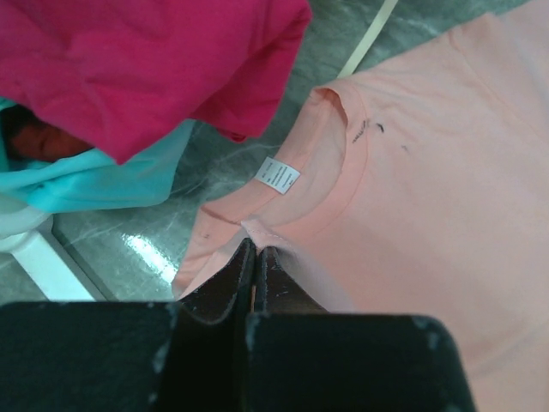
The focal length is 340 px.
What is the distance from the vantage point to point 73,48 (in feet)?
0.571

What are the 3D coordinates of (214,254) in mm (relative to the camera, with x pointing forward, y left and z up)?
(304, 53, -42)

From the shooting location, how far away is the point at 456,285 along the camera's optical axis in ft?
1.008

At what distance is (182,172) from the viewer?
12.54 inches

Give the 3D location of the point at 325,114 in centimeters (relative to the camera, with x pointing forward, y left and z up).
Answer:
(32.1, -5.0, 9.0)

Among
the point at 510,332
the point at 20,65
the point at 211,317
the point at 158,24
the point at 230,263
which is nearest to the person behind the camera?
the point at 211,317

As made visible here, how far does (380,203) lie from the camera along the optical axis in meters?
0.315

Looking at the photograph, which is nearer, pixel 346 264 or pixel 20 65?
pixel 20 65

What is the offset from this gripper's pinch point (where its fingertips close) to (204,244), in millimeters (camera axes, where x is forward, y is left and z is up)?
(154, 56, -15)

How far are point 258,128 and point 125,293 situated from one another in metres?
0.201

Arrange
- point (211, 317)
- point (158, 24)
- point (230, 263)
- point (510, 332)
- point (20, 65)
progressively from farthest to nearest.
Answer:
1. point (510, 332)
2. point (20, 65)
3. point (158, 24)
4. point (230, 263)
5. point (211, 317)

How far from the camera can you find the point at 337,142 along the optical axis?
0.320 meters

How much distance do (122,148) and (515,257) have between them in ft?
1.123

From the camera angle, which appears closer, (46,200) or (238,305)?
(238,305)

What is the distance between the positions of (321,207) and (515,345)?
0.216 meters

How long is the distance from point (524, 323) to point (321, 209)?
213 mm

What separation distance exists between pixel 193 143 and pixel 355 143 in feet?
0.508

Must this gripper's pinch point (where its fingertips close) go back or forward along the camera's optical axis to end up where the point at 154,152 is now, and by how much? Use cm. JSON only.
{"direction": "forward", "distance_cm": 7.4}

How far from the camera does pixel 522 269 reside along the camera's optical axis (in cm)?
30.9

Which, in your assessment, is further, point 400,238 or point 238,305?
point 400,238

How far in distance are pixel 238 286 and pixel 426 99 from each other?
1.011 feet

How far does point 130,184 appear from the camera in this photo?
233 millimetres

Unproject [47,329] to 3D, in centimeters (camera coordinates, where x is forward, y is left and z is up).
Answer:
(3.3, 2.2, -1.2)

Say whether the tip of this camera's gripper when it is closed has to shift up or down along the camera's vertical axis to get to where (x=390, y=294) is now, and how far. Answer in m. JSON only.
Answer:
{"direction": "down", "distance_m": 0.062}

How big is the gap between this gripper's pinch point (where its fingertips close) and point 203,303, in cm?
7.1

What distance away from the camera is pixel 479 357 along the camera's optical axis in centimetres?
30.1

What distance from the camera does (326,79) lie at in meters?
0.327
